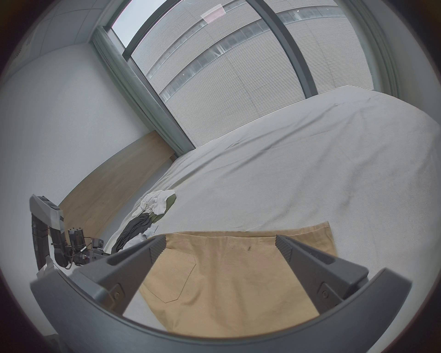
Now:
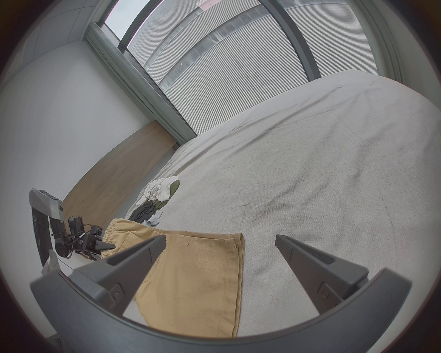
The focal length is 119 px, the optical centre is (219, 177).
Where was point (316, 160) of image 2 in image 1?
[308, 185]
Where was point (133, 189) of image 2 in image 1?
[129, 198]
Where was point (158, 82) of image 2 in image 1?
[160, 91]
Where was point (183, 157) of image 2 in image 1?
[180, 170]
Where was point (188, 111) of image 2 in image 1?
[188, 123]
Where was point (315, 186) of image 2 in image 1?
[304, 213]
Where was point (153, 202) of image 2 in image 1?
[149, 214]
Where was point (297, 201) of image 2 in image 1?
[287, 227]
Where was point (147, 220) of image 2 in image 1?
[143, 233]
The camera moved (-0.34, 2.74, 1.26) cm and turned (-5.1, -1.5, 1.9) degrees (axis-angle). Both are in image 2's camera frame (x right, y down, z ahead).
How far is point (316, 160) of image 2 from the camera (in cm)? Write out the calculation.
Match in image 1: (308, 185)
Lens distortion: too large to triangulate
Depth: about 20.8 cm
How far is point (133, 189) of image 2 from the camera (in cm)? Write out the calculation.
Match in image 1: (129, 198)
Lens distortion: too large to triangulate
Depth: about 91.2 cm
